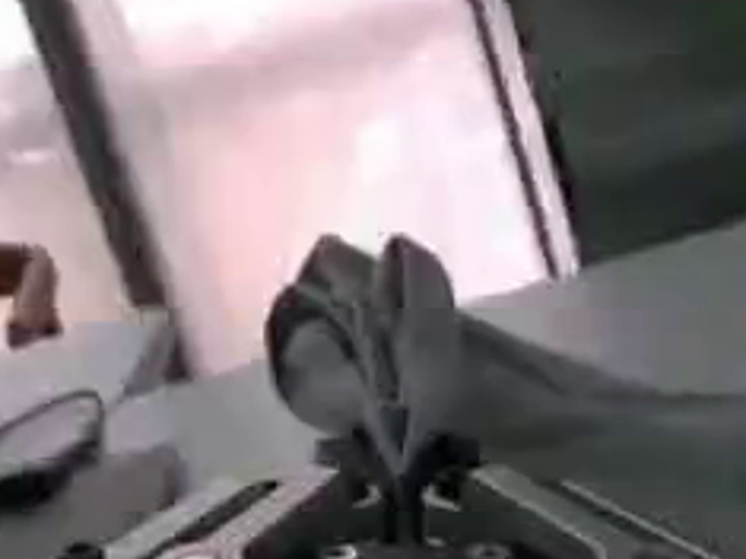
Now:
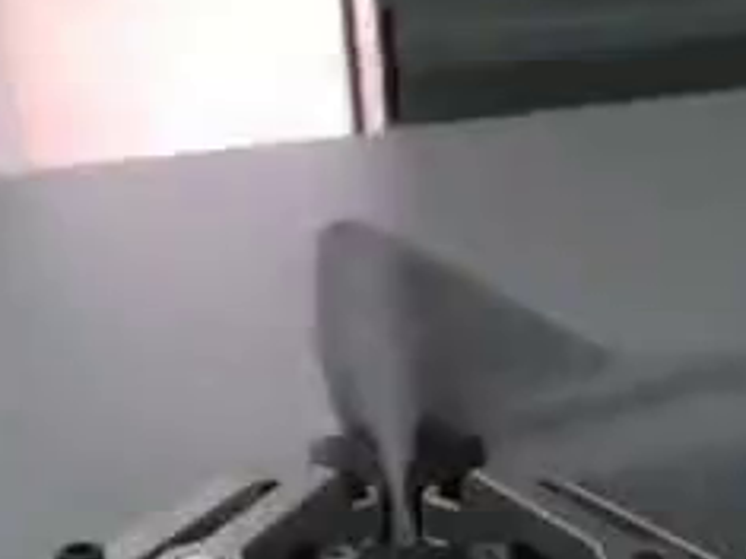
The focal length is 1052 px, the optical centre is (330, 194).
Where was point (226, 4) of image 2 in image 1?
[396, 147]
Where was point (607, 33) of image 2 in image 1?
out of view
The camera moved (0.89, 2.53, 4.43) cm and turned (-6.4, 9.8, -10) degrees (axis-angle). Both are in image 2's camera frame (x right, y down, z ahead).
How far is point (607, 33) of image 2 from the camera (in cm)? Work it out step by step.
In image 1: out of view, so can't triangulate
Estimated depth ≈ 113.8 cm
